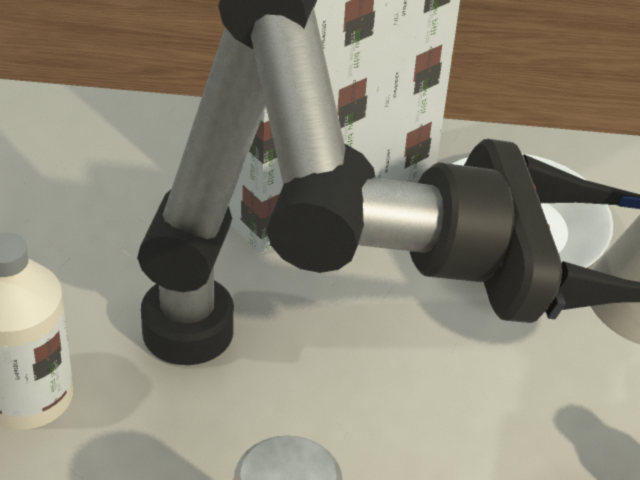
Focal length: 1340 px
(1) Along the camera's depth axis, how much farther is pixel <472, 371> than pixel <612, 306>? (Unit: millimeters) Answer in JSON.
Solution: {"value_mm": 145}
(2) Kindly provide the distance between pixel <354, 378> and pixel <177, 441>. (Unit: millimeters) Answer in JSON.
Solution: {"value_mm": 146}
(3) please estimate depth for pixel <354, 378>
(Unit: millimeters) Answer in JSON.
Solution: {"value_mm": 1030}
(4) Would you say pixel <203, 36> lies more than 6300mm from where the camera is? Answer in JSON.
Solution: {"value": false}
